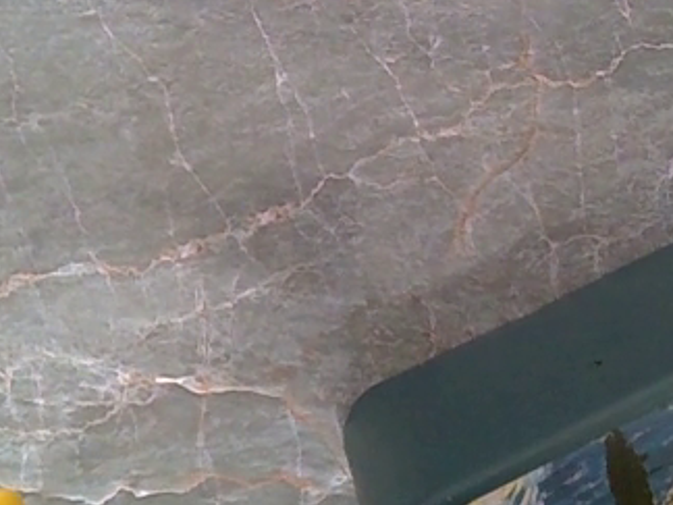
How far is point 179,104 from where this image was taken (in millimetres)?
158

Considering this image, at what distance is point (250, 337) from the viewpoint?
0.525 feet

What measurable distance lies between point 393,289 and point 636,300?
0.153 ft

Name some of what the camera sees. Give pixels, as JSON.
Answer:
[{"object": "swirl-painted tin", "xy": [661, 331]}]

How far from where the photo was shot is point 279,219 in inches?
6.29

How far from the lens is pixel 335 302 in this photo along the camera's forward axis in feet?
0.528

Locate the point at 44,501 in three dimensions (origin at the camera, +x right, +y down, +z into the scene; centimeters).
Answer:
(-5.4, 4.7, 15.8)

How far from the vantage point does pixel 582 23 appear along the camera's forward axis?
16.3 cm

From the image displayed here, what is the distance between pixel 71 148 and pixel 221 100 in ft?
0.096

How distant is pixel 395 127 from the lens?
16.1 cm

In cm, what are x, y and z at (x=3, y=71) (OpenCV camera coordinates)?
(-6.2, -3.4, 15.5)

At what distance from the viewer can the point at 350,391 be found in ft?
0.530

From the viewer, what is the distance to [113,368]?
0.520ft

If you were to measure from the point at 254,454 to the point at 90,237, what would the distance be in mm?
52

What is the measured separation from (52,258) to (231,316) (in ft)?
0.114
